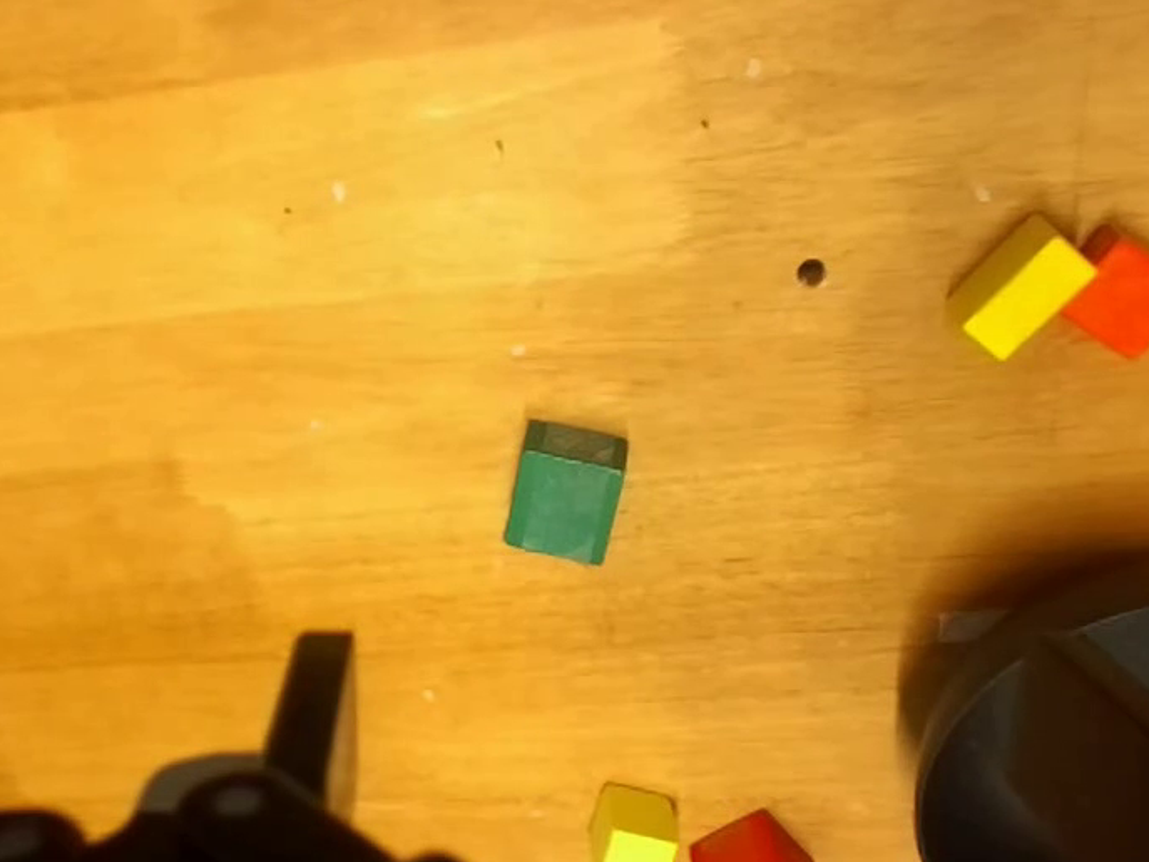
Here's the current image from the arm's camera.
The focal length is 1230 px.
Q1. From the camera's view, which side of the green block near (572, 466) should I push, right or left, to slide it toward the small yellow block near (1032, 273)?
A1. left

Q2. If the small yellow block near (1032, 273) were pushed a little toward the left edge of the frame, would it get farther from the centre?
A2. no

